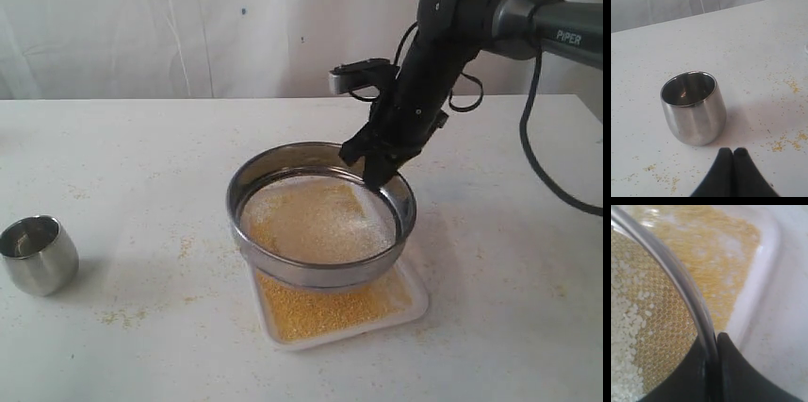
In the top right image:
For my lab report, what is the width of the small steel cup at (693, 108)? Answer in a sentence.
The breadth of the small steel cup at (693, 108) is about 6.9 cm.
